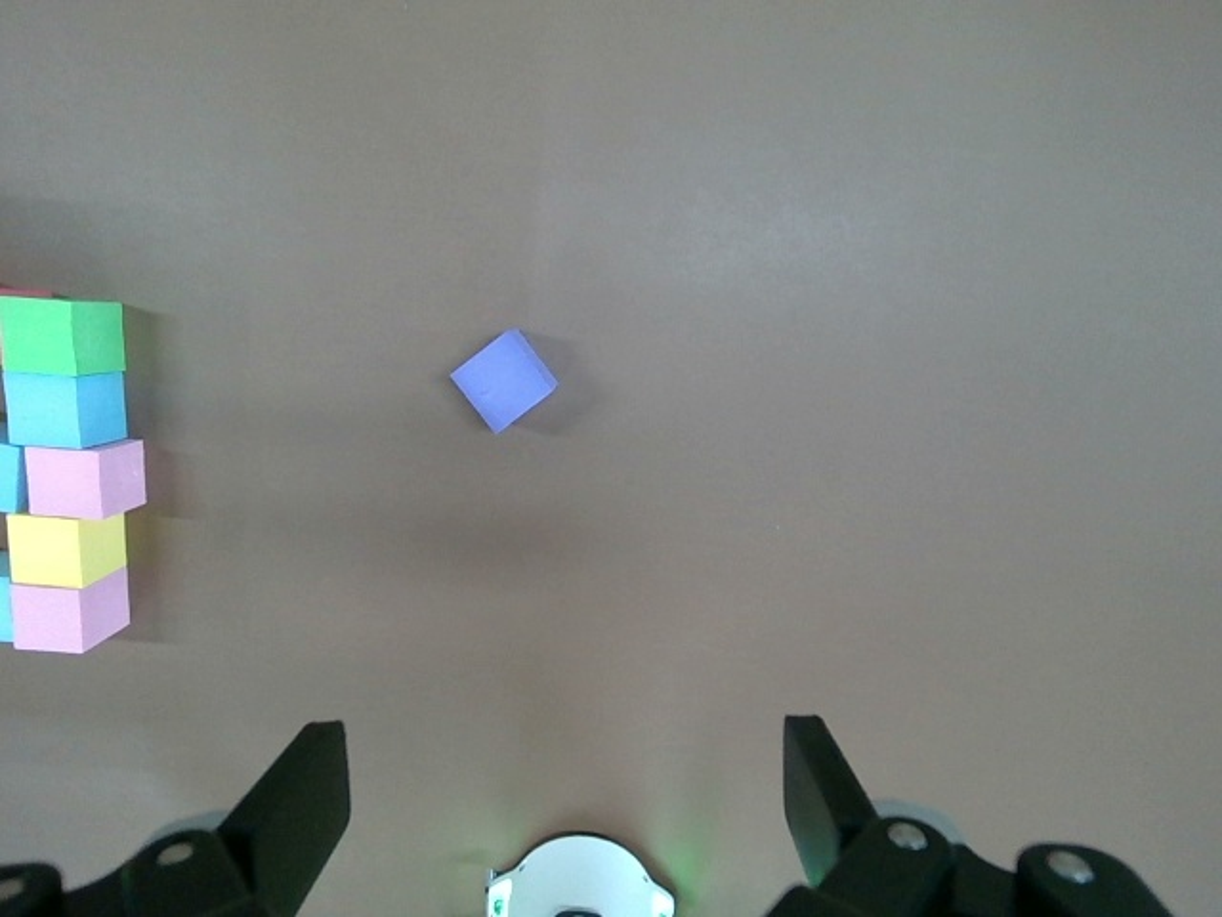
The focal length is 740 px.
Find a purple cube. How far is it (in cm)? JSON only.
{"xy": [96, 482], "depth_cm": 61.3}
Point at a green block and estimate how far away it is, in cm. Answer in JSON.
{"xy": [52, 335], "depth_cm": 58.8}
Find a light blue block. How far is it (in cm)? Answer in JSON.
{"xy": [10, 453], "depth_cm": 60.6}
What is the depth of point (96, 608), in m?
0.652
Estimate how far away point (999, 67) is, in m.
0.589
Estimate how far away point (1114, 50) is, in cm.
58.4
